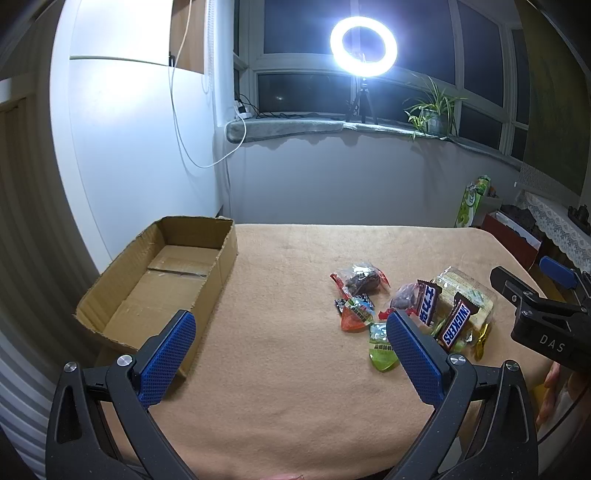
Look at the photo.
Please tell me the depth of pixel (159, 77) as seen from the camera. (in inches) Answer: I'd estimate 12.8 in.
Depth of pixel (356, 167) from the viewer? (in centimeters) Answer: It's about 81.3 cm away.
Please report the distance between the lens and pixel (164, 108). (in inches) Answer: Somewhere near 15.1 in.
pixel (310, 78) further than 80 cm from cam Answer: Yes
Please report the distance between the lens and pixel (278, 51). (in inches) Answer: 42.5 in, roughly.
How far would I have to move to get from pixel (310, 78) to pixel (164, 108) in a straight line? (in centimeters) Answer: Looks like 124.1 cm.
